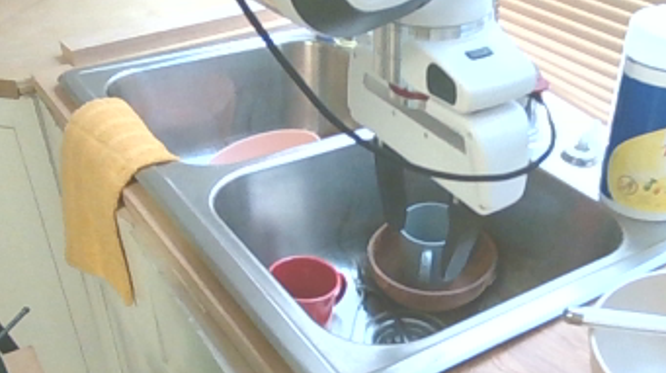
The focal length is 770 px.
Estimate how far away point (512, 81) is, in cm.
51.9
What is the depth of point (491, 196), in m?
0.546
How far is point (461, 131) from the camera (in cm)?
55.3
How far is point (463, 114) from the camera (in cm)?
52.6
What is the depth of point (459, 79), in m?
0.513
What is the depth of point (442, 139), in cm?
57.4
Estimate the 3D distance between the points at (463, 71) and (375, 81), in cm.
13.4
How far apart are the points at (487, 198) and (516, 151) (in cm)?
3.8
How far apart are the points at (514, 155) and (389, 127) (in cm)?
13.3
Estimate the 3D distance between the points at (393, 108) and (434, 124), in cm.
5.3
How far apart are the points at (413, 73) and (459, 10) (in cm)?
5.2
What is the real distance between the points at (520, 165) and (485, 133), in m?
0.042
